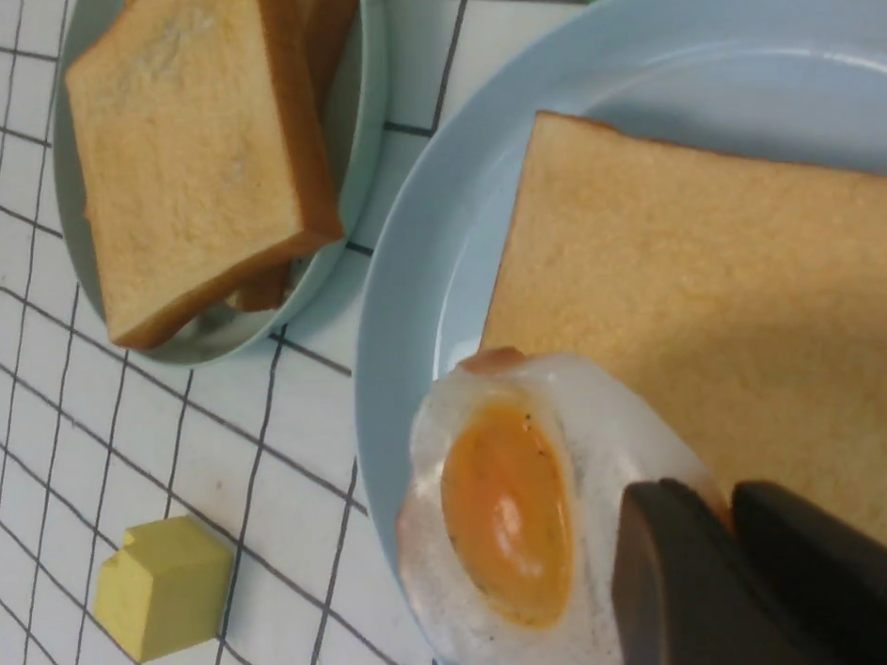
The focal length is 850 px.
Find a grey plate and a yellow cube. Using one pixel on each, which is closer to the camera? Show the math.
Grey plate: pixel (782, 73), depth: about 19.5 cm
Yellow cube: pixel (163, 578), depth: about 31.4 cm
Comparison: 19.5 < 31.4
Closer: grey plate
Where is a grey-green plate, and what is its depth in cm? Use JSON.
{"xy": [221, 329], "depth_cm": 32.7}
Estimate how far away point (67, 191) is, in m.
0.381
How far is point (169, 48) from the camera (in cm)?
29.2
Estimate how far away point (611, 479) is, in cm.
11.4
